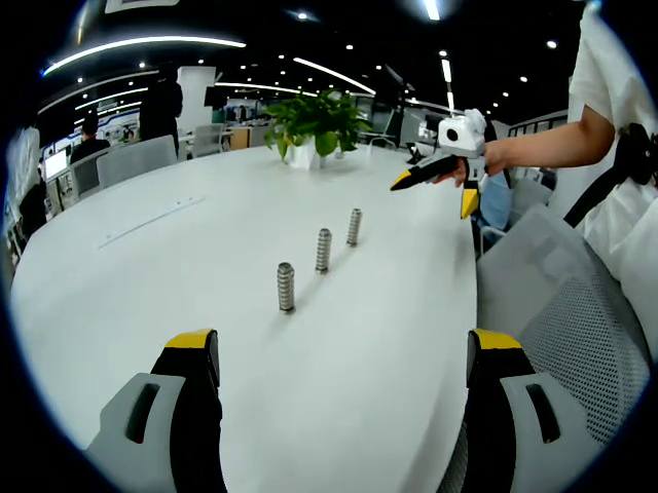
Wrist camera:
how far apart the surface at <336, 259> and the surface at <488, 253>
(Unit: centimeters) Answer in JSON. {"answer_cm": 26.9}
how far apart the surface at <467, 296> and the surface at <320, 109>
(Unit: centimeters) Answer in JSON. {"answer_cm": 64.9}
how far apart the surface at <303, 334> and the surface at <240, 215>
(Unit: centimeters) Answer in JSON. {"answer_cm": 28.4}
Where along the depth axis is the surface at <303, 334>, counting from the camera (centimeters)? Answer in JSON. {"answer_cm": 19.1}
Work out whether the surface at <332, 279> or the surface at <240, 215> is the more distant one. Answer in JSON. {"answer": "surface at <240, 215>"}
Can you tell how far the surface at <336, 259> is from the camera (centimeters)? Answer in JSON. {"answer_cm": 30.2}
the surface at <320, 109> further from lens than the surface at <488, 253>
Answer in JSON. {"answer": true}
